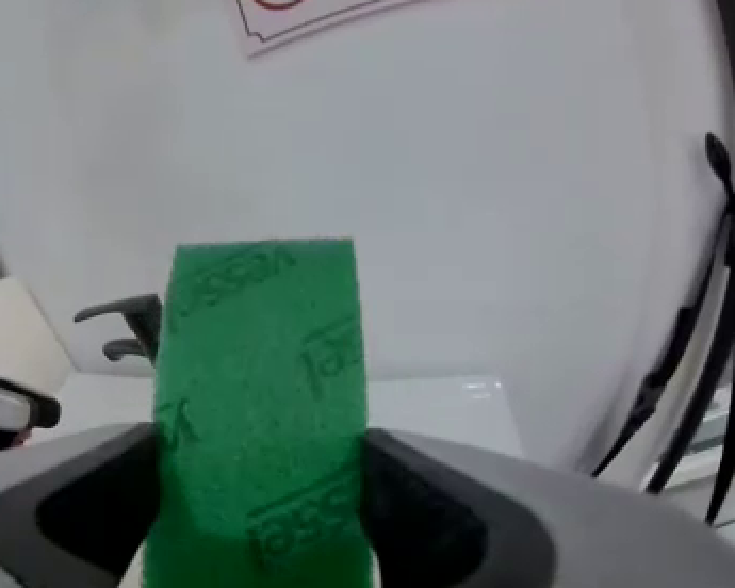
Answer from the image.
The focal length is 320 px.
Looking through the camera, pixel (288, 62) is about 24cm away.
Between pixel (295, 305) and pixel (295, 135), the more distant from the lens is pixel (295, 135).
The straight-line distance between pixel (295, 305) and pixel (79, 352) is 61cm.
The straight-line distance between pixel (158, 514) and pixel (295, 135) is 29cm.
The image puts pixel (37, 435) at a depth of 30cm.
